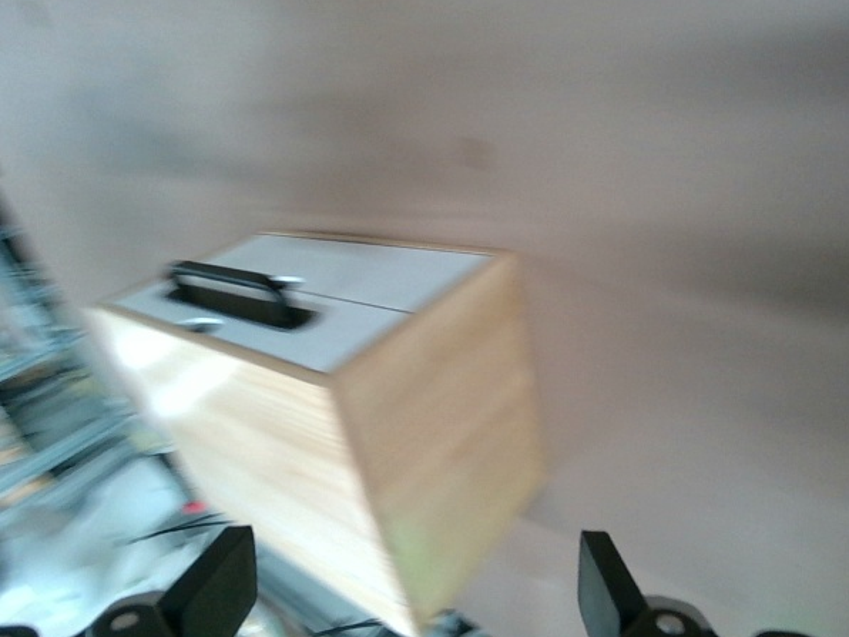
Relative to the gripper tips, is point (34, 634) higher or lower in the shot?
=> Point (34, 634) is lower in the shot.
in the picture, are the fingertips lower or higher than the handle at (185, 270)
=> In the picture, the fingertips appear lower than the handle at (185, 270).
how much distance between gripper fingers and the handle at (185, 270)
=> The handle at (185, 270) sits 0.390 metres from the gripper's fingertips.
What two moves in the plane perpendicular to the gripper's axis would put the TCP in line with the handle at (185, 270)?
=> To line the gripper up with the handle at (185, 270) in its own frame, it should move 0.217 metres left and 0.083 metres up.
